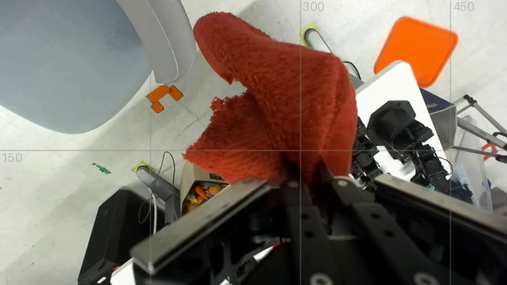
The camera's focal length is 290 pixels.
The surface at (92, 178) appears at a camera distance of 1.44 meters.
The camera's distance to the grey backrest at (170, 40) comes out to 0.41 meters.
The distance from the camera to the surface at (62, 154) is 1.35 meters.
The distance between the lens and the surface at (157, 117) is 1.35 meters.
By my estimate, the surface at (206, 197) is 1.41 meters from the camera.
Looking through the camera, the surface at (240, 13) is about 1.21 meters away.
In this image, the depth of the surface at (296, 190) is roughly 0.12 meters.
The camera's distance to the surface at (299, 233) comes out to 0.09 meters.
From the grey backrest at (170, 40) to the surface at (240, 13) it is 0.89 meters.
